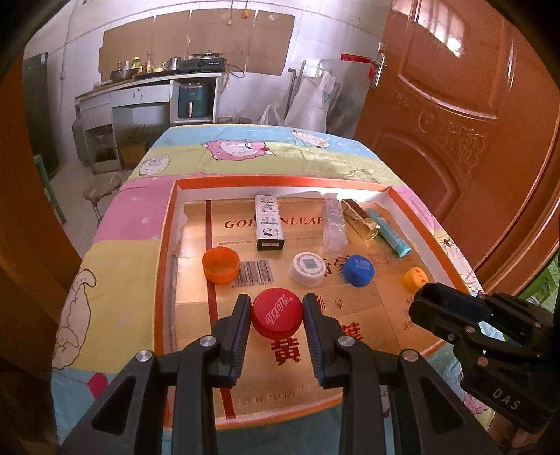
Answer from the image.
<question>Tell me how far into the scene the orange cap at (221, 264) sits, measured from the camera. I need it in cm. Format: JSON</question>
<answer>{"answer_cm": 16.3}</answer>
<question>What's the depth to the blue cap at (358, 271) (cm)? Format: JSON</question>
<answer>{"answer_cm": 18.0}</answer>
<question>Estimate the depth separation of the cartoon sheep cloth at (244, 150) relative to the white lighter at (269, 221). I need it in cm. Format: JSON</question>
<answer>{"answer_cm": 15.0}</answer>
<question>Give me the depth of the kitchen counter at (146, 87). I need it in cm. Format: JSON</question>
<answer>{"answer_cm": 94.4}</answer>
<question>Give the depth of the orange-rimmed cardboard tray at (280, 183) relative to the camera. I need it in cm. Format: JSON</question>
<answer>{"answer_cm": 24.8}</answer>
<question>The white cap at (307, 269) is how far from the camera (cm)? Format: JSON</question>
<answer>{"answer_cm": 17.2}</answer>
